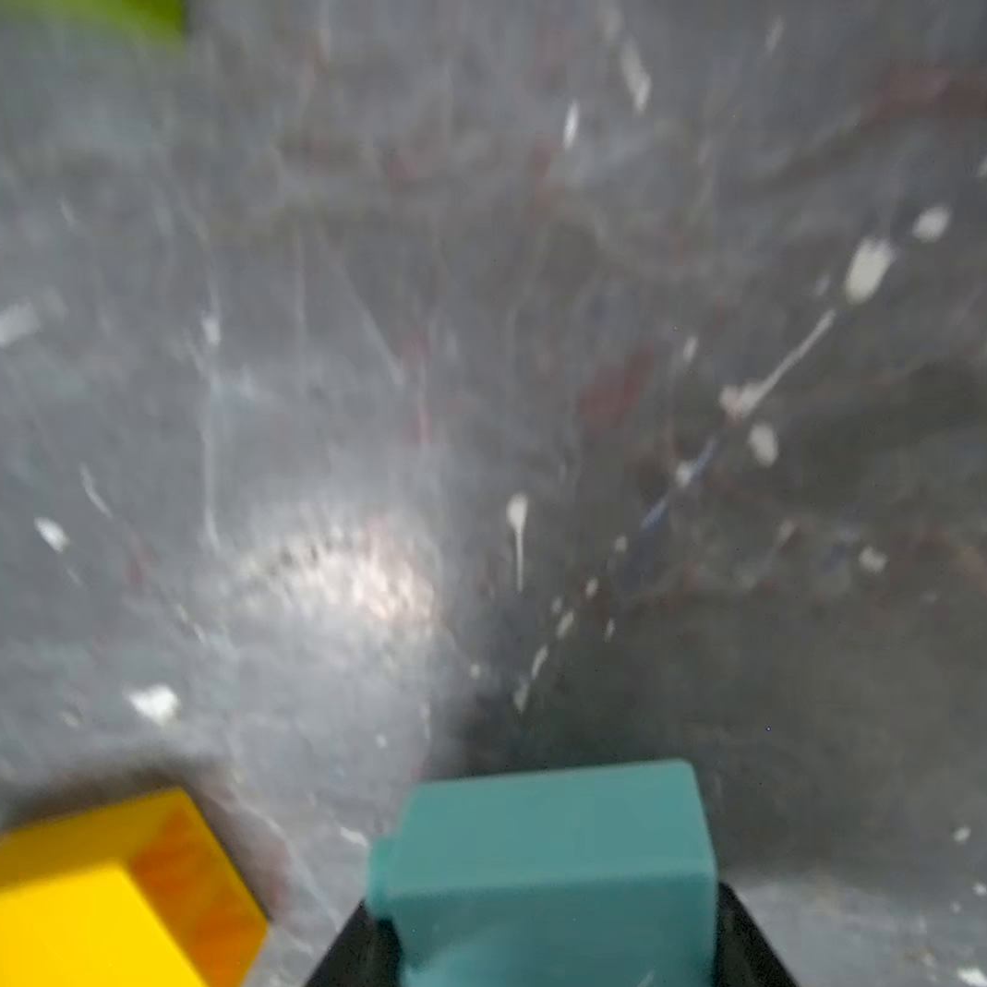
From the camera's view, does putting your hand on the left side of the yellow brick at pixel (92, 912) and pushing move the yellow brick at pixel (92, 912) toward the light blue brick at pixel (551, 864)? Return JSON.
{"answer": "yes"}
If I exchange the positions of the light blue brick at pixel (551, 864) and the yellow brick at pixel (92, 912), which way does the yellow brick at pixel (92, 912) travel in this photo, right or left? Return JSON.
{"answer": "right"}
